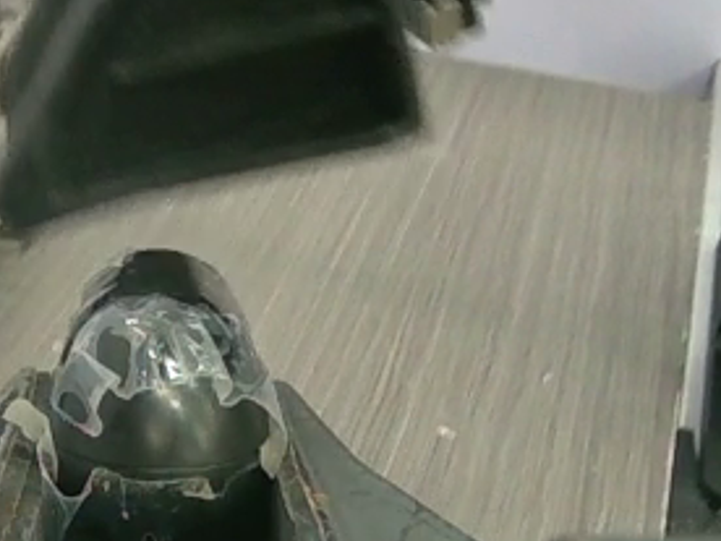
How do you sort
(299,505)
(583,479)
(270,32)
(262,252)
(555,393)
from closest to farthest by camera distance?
(299,505) → (270,32) → (583,479) → (555,393) → (262,252)

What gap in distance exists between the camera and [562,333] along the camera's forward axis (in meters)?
0.54

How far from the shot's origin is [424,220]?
1.975 ft

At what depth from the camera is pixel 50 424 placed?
0.373ft

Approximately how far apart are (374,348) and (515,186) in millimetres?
173

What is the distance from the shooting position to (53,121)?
0.18 meters

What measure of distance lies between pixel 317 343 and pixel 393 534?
16.81 inches

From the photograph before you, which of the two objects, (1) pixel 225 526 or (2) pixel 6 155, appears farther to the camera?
(2) pixel 6 155

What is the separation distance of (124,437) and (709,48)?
0.73 meters

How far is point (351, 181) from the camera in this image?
2.057ft

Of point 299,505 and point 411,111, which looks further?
point 411,111

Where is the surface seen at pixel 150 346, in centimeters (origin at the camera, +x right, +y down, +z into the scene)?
(-2.2, 0.8, 10.4)

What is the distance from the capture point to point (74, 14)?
177mm

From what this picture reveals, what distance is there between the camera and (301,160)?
18.7 centimetres

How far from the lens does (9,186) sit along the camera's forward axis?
186 millimetres

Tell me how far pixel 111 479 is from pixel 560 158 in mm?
591

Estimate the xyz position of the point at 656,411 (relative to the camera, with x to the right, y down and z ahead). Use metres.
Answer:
(0.134, 0.065, 0.502)

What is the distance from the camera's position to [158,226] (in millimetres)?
577

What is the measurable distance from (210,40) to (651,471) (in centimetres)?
35.6

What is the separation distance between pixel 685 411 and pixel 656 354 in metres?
0.04

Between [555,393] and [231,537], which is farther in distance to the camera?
[555,393]

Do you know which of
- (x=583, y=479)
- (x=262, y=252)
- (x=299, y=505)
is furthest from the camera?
(x=262, y=252)

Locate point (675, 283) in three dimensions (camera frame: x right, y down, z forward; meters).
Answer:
(0.163, 0.007, 0.578)
